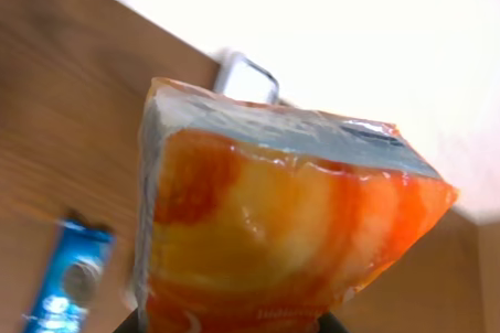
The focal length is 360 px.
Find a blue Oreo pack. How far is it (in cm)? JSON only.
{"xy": [80, 259], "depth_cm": 42.2}
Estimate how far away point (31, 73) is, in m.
0.448
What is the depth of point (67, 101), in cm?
46.3
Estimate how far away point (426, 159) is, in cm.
73.9
